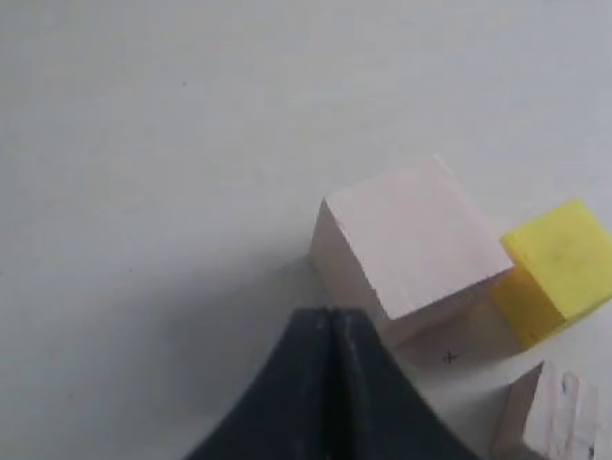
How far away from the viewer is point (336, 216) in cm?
37.7

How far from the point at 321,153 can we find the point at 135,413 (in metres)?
0.21

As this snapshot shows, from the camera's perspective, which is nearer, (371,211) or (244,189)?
(371,211)

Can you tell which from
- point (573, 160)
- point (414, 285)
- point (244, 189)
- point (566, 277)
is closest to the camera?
point (414, 285)

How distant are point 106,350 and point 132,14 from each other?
264 millimetres

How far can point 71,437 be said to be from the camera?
390 mm

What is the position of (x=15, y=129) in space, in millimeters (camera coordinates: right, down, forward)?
(-197, -69, 472)

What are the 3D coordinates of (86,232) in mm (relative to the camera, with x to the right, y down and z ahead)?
(-139, 1, 443)

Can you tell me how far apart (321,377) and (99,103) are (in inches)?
17.14

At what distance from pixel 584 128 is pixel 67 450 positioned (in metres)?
0.42

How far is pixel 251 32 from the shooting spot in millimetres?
532

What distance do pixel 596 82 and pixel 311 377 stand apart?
529 millimetres

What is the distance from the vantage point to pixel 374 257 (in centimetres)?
36.7

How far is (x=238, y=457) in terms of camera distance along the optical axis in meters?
0.07

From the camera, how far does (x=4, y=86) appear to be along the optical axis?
1.595 ft

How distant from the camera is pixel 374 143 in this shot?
49.7cm

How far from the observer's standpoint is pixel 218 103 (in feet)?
1.64

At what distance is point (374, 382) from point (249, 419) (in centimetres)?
1.8

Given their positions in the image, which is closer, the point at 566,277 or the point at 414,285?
the point at 414,285

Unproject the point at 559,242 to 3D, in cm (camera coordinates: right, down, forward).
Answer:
(15.1, 0.7, 40.5)

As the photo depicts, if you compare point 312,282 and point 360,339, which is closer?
point 360,339

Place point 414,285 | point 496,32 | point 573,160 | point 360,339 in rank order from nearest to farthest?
point 360,339
point 414,285
point 573,160
point 496,32

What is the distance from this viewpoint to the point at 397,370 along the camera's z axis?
9.6 centimetres
